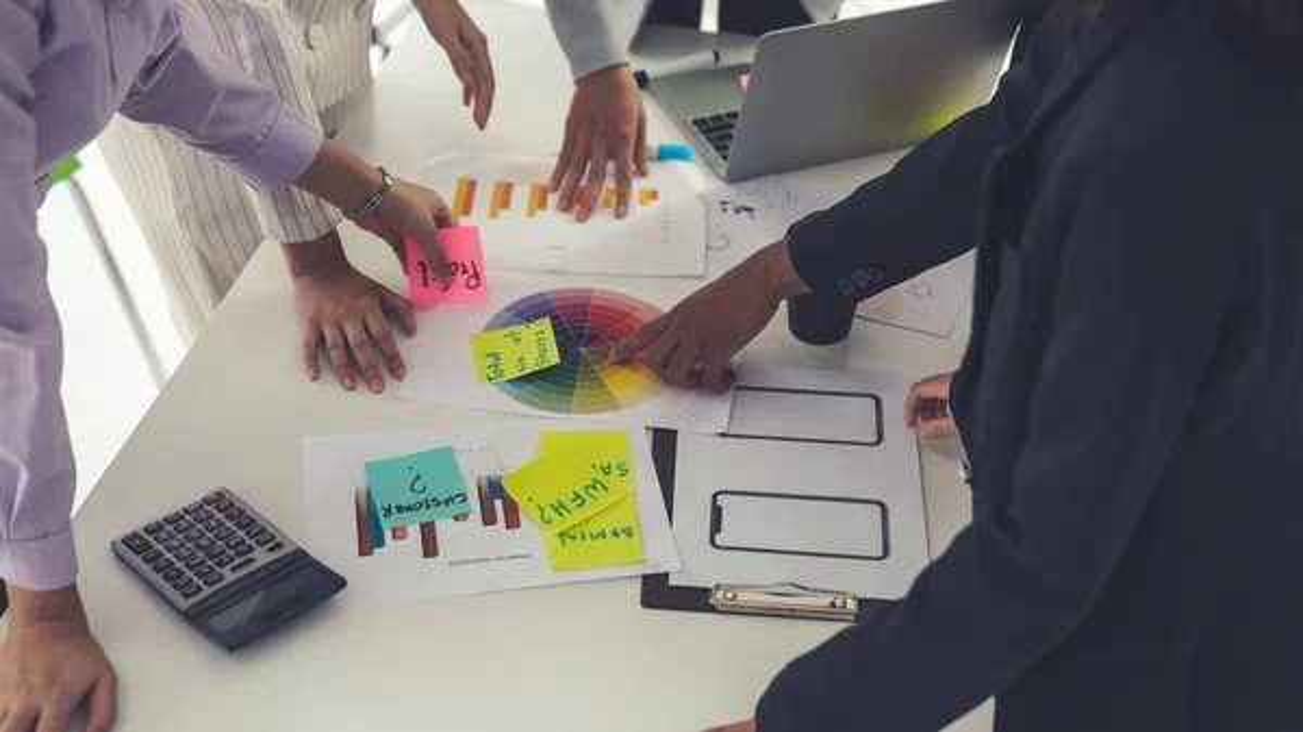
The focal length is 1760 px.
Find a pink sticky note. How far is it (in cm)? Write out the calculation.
Pixel: (459, 266)
Edge pixels: (409, 289), (483, 255)
Span in pixels = √((483 − 409)² + (289 − 255)²) = 81 px
Physical span ≈ 7.4 cm
Distance = focal length × physical span ÷ span in pixels = 1760 × 7.4 ÷ 81 = 160.8 cm
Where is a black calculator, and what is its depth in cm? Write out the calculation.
Pixel: (226, 570)
Edge pixels: (114, 539), (331, 596)
Span in pixels = √((331 − 114)² + (596 − 539)²) = 224 px
Physical span ≈ 16.6 cm
Distance = focal length × physical span ÷ span in pixels = 1760 × 16.6 ÷ 224 = 130.4 cm
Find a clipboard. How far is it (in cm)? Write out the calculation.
Pixel: (800, 511)
Edge pixels: (641, 600), (906, 428)
Span in pixels = √((906 − 641)² + (600 − 428)²) = 316 px
Physical span ≈ 25.0 cm
Distance = focal length × physical span ÷ span in pixels = 1760 × 25.0 ÷ 316 = 139.2 cm
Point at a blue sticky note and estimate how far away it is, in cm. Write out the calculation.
Pixel: (418, 487)
Edge pixels: (372, 491), (465, 483)
Span in pixels = √((465 − 372)² + (491 − 483)²) = 93 px
Physical span ≈ 7.4 cm
Distance = focal length × physical span ÷ span in pixels = 1760 × 7.4 ÷ 93 = 140.0 cm
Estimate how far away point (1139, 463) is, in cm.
101.9
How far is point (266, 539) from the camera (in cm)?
132.2
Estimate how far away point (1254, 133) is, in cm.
97.4
